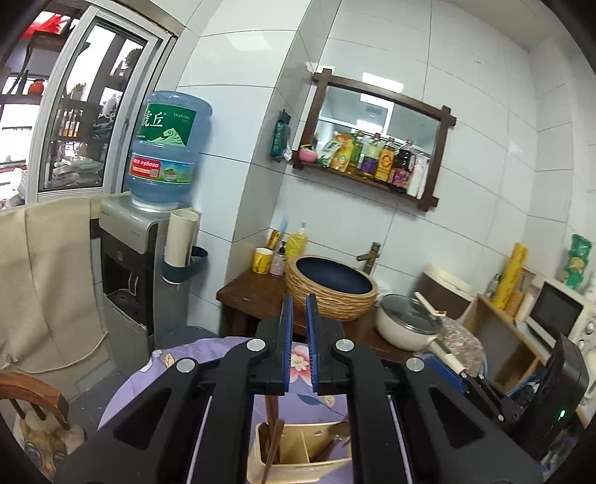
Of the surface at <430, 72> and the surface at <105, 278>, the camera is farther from the surface at <430, 72>.
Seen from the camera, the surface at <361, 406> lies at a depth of 50 mm.
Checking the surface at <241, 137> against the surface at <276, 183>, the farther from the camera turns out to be the surface at <276, 183>.
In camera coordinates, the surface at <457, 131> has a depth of 900 mm.
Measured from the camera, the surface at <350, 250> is 1153 mm away.
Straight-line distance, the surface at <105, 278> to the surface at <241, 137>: 792 mm.
